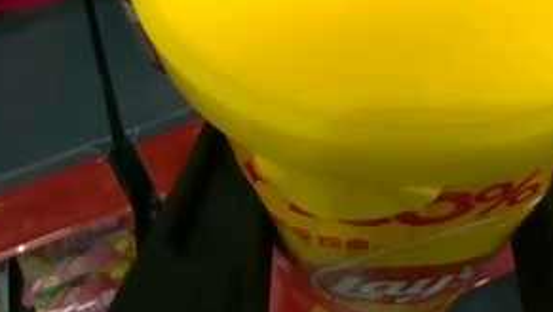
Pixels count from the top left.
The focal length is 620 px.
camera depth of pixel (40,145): 38.7 cm
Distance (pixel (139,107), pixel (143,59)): 4.6 cm
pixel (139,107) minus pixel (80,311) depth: -34.7 cm
